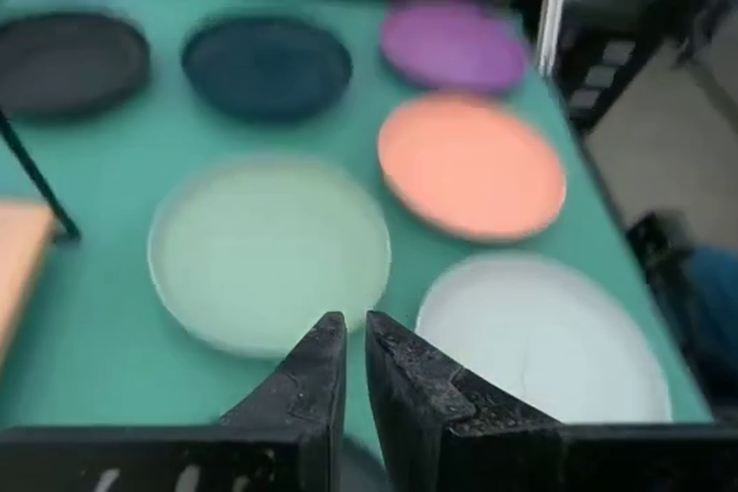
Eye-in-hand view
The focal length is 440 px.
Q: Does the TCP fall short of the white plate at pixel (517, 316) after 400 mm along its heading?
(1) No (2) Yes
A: (1)
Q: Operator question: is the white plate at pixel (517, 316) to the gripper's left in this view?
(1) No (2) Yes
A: (1)
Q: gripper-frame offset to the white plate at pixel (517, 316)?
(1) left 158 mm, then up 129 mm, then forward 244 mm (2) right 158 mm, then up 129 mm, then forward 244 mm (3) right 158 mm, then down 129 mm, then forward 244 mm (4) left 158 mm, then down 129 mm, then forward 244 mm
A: (3)
